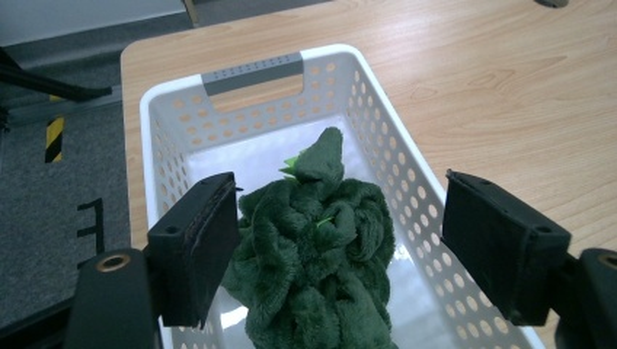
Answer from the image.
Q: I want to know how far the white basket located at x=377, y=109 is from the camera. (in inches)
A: About 9.4 inches from the camera.
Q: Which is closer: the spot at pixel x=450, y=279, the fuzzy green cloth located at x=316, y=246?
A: The fuzzy green cloth located at x=316, y=246, it seems.
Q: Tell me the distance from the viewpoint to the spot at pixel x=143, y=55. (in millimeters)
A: The camera is 362 millimeters from the spot at pixel x=143, y=55.
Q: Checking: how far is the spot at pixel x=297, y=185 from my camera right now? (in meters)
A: Somewhere near 0.200 meters.
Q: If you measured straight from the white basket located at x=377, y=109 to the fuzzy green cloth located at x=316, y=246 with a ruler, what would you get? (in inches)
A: Estimated: 5.0 inches.
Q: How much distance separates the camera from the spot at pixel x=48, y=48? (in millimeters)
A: It's roughly 1194 millimeters from the lens.
